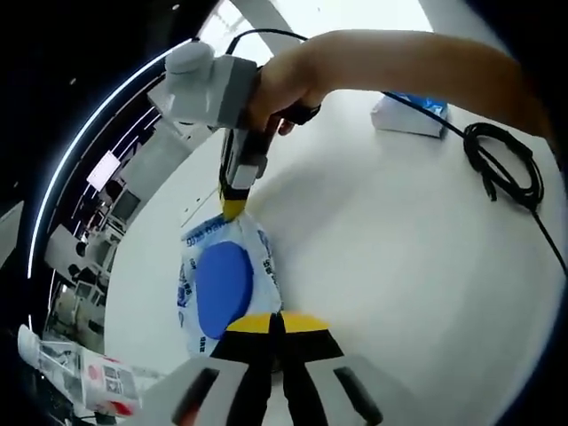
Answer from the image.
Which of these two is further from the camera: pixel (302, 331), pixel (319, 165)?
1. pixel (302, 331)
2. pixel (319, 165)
2. pixel (319, 165)
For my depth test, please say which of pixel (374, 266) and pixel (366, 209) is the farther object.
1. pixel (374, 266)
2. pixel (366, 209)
2. pixel (366, 209)
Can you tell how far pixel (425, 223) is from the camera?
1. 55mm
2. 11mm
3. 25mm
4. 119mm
4. 119mm
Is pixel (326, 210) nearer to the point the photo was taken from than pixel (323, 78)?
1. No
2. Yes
1. No
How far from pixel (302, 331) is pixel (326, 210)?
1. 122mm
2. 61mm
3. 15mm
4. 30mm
1. 122mm
